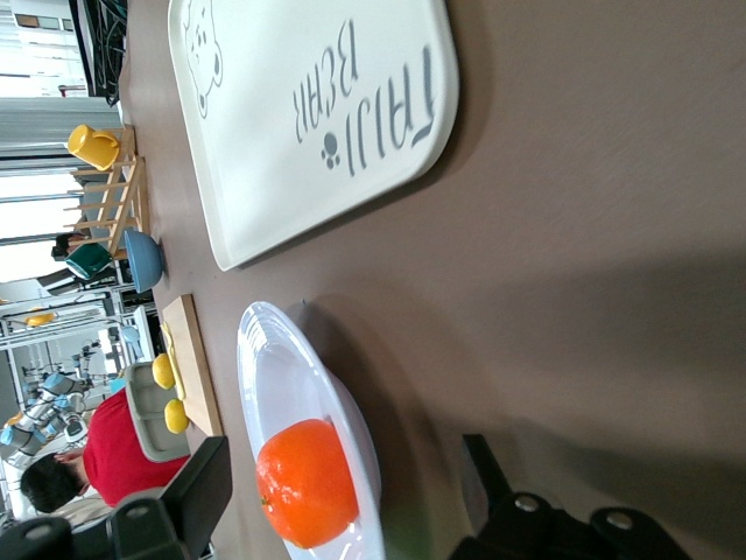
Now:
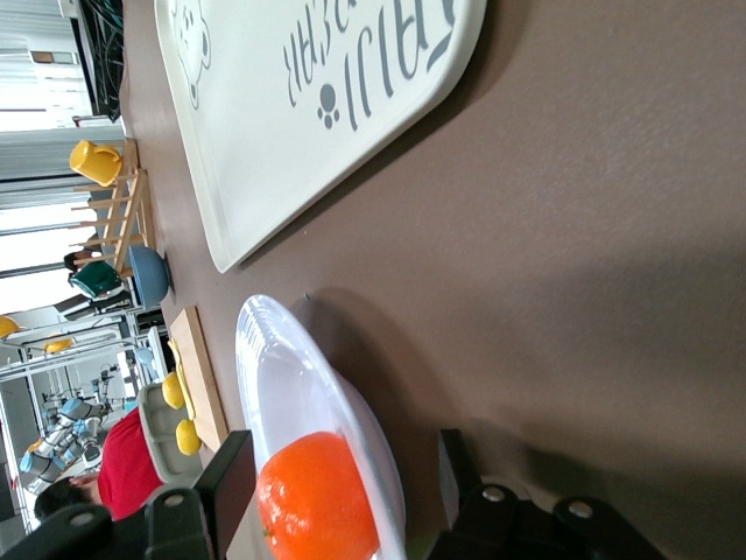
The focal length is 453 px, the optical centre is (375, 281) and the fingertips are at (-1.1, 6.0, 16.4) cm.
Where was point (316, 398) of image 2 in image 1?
[309, 390]
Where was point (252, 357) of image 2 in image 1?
[252, 352]
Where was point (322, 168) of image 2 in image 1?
[323, 199]
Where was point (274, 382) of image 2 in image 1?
[271, 374]
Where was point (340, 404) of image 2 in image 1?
[331, 397]
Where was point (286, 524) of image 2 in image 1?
[282, 494]
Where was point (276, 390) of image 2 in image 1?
[273, 381]
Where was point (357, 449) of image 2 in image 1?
[343, 435]
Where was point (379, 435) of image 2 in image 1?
[361, 422]
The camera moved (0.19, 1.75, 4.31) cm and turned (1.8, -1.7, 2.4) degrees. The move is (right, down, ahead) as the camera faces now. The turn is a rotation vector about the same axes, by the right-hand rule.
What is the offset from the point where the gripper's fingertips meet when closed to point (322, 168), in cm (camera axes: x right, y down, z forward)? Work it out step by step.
In image 1: (323, 199)
Lens distortion: small
With the camera's turn undone = (323, 199) rotated by (-1.8, 1.7, -2.4) degrees = (334, 216)
Disparity in y = 216 - 168 = 48 px
Pixels from centre = 216 - 281 = -65 px
Depth = (focal length * move down - pixels from centre * move ahead) / disparity = (453 * 1.75 - (-65) * 4.31) / 48 = (792.75 - (-280.15)) / 48 = 1072.9 / 48 = 22.4 cm
Right of the camera = (x - centre x) * depth / focal length = (322 - 375) * 22.4 / 453 = -2.6 cm
Down from the camera = (y - centre y) * depth / focal length = (168 - 281) * 22.4 / 453 = -5.6 cm
Offset = (right, down, depth) - fingertips = (-2.6, -5.6, 22.4) - (-1.1, 6.0, 16.4) = (-1.5, -11.6, 6.0) cm
Would the fingertips close on that exact spot? no
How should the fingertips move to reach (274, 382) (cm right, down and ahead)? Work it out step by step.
In image 1: (271, 374)
Lens distortion: small
With the camera's turn undone = (271, 374) rotated by (-1.8, 1.7, -2.4) degrees = (289, 392)
Disparity in x = 289 - 274 = 15 px
Pixels from centre = 289 - 375 = -86 px
Depth = (focal length * move right - pixels from centre * move ahead) / disparity = (453 * 0.19 - (-86) * 4.31) / 15 = (86.07 - (-370.66)) / 15 = 456.73 / 15 = 30.4 cm
Right of the camera = (x - centre x) * depth / focal length = (274 - 375) * 30.4 / 453 = -6.8 cm
Down from the camera = (y - centre y) * depth / focal length = (382 - 281) * 30.4 / 453 = 6.8 cm
Offset = (right, down, depth) - fingertips = (-6.8, 6.8, 30.4) - (-1.1, 6.0, 16.4) = (-5.7, 0.8, 14.0) cm
Would the fingertips close on that exact spot? no
